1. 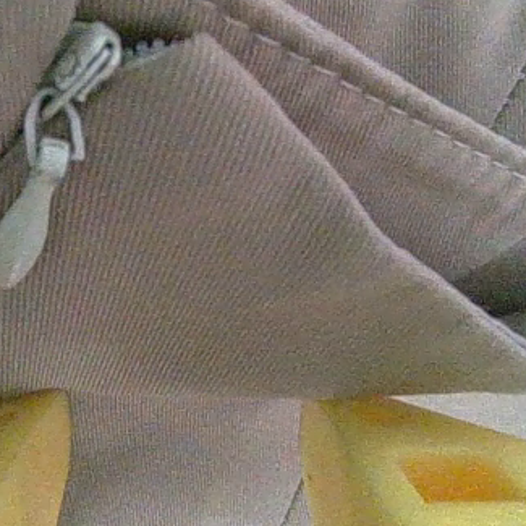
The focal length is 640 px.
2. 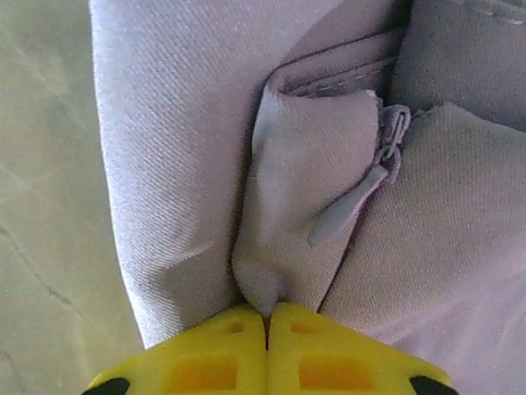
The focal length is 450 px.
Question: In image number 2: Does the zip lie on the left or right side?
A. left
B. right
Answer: B.

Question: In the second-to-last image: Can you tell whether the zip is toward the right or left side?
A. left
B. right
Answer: A.

